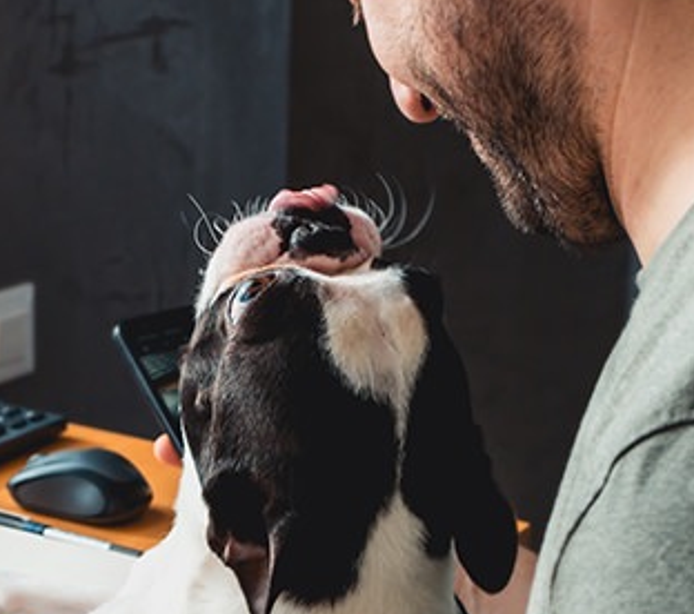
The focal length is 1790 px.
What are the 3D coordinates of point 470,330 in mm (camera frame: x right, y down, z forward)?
(194, 37, 2815)

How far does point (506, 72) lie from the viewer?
0.96 m

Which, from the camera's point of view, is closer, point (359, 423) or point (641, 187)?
point (641, 187)

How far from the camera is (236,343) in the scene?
1133 mm

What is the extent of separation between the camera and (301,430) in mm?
1088

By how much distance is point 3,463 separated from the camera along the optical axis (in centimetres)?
158

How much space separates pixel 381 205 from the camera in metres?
2.72

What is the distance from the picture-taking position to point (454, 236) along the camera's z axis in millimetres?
2783

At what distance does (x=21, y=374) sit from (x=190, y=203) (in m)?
0.37

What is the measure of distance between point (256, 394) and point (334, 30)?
1.54m

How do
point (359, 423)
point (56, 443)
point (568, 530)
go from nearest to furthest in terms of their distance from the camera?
1. point (568, 530)
2. point (359, 423)
3. point (56, 443)

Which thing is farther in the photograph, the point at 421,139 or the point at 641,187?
the point at 421,139

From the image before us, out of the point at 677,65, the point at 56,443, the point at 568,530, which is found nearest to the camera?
the point at 568,530

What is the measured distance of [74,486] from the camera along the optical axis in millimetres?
1454

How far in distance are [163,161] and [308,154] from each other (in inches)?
15.0

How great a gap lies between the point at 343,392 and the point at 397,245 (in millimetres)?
1629

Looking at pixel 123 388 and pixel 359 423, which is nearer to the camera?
pixel 359 423

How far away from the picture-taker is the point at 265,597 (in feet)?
3.43

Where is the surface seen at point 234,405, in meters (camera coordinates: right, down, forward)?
(-0.07, 0.06, 1.12)

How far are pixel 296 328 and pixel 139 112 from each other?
45.4 inches

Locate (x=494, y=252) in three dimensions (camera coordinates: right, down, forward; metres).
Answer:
(0.23, -0.08, 2.79)

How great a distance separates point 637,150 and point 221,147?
1.53 metres

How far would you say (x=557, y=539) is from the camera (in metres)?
0.72
